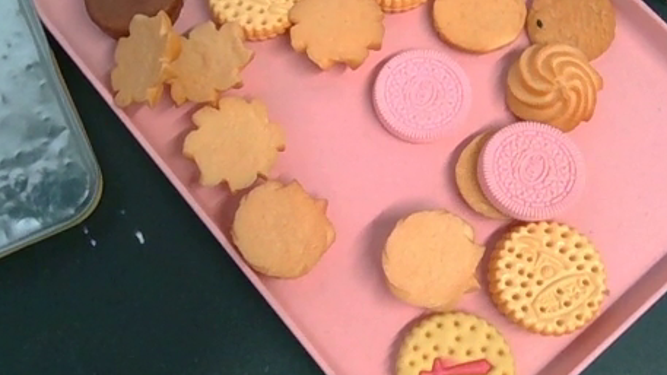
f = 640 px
Which direction, right or left in the image, do you nudge the swirl cookie at pixel (552, 76) to move it nearer the pink cookie at pixel (419, 83)?
Answer:
left
Tap the orange cookie at pixel (432, 251) on its side nearest the swirl cookie at pixel (552, 76). Does it scoot right or left as the camera sees it?
Answer:
left
If you scatter-plot the objects' pixel coordinates on matplotlib's default y-up axes without inverting them, which of the orange cookie at pixel (432, 251) or the swirl cookie at pixel (552, 76) is plotted lower?
Answer:
the swirl cookie
